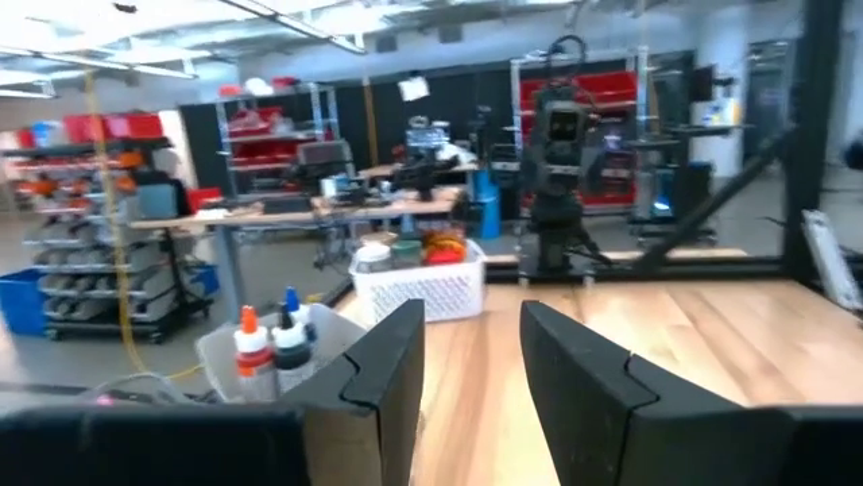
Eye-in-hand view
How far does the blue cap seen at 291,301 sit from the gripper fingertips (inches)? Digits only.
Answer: 14.9
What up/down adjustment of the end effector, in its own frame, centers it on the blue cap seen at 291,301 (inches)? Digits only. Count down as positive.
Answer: 6.0
